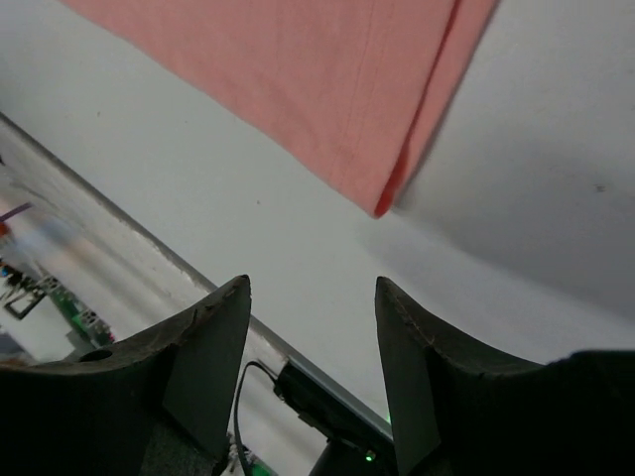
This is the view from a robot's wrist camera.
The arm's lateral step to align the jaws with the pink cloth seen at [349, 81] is fourteen millimetres right.
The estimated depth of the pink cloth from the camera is one hundred forty-three millimetres.
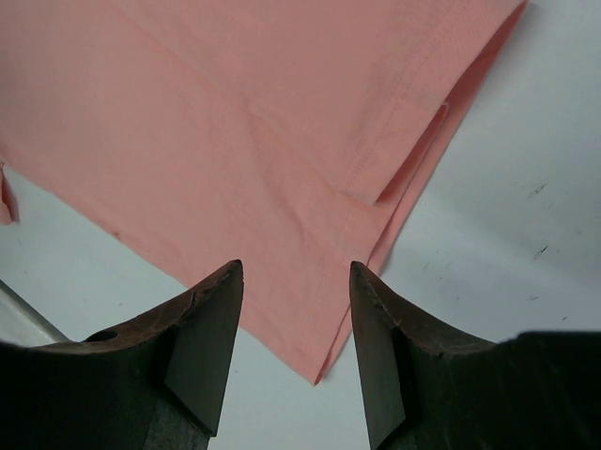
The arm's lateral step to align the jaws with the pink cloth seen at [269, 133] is twenty-three millimetres left.
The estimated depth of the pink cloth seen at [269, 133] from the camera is two hundred fifty-nine millimetres.
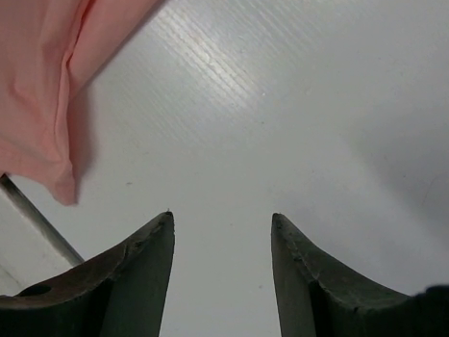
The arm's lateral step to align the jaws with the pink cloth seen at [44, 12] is one hundred forty-nine millimetres left.
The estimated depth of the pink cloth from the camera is two hundred ninety-nine millimetres.
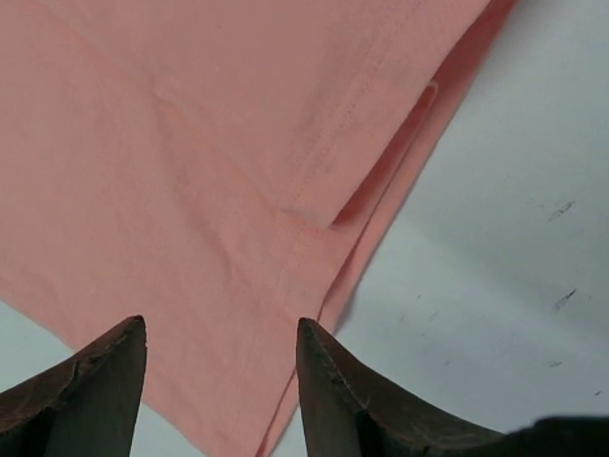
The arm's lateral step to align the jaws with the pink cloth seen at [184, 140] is twenty-three millimetres left.
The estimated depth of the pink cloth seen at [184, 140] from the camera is two hundred fifty-nine millimetres.
